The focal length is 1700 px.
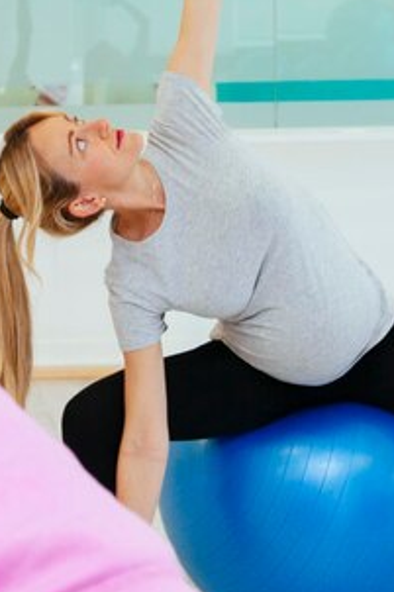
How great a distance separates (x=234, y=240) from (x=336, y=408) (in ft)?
1.19

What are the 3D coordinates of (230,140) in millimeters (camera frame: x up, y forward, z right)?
(264, 2867, 56)

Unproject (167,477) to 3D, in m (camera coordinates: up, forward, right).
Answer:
(-0.32, 3.03, -0.05)

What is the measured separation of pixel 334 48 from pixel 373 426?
3.13 m

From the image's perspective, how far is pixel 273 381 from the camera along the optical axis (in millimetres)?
2906

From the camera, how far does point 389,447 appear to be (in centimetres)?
285

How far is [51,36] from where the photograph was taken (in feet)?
18.8

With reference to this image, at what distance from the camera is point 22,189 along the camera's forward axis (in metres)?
2.70

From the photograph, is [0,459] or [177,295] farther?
[177,295]

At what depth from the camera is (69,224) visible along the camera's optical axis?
274cm

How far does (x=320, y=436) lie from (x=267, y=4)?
3.17 metres

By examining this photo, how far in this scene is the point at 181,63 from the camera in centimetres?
288

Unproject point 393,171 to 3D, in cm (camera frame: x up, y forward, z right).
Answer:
(43, 579, 67)

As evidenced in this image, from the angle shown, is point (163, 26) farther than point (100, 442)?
Yes

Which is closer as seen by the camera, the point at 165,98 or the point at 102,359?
the point at 165,98

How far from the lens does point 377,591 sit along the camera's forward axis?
2.91 meters

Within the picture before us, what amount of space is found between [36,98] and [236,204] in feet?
10.1

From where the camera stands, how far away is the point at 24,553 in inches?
34.9

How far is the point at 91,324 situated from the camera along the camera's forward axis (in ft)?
18.8

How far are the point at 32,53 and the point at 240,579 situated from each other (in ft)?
10.3

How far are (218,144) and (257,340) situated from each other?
0.33 meters

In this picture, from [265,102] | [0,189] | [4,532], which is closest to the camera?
[4,532]

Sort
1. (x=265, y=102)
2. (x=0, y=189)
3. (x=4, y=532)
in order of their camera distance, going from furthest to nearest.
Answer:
(x=265, y=102) > (x=0, y=189) > (x=4, y=532)
